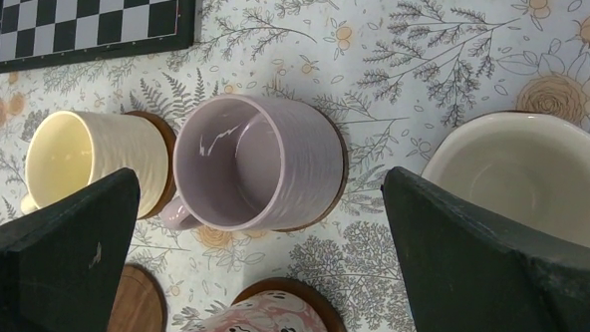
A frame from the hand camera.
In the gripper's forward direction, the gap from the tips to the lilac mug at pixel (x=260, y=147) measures 14.4 centimeters.
